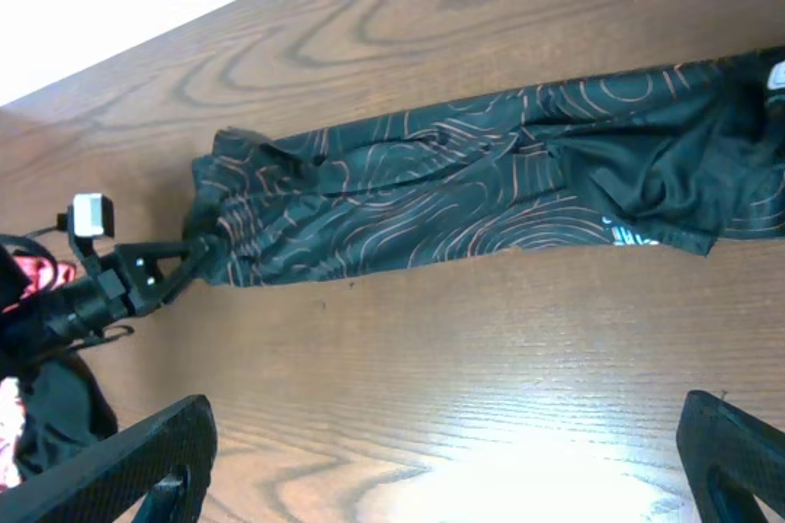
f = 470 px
For a grab at the centre of this view, which way should the robot correct to get the white logo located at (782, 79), left or right? Right
Compared with the spot now at the image centre, does the fabric located at (743, 147) slip out of the picture later or earlier when the camera turns right? Later
If the white logo were reflected across the gripper in the camera view, which side of the gripper would it end up on, right or left? Left
